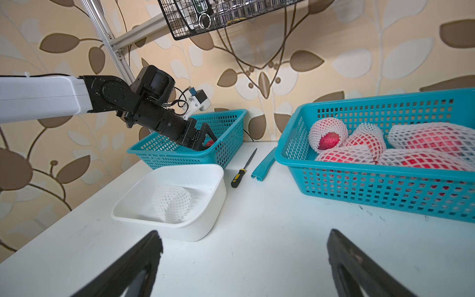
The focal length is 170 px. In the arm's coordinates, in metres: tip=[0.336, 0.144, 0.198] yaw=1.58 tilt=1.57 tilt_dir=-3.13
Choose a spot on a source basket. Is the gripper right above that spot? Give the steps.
Source basket: pixel (360, 190)
Where the gripper would land: below the image
Gap right in the image ≈ 0.160 m
Gap up in the image ≈ 0.154 m
Image right, in the arm's axes = (cos(yaw), sin(yaw)) = (cos(1.58), sin(1.58)) = (-0.009, 1.000)
Image up, in the arm's axes = (-sin(yaw), cos(yaw)) = (-1.000, -0.009)
Move = gap right × image right + gap up × image up = 0.160 × (-0.009, 1.000) + 0.154 × (-1.000, -0.009) = (-0.155, 0.159) m
Target = tip + move = (0.336, 0.144) + (-0.155, 0.159) = (0.181, 0.303) m
Distance to move = √((-0.155)² + 0.159²) = 0.222 m
Lined up (within 0.02 m)? 0.222 ≥ 0.02, so no
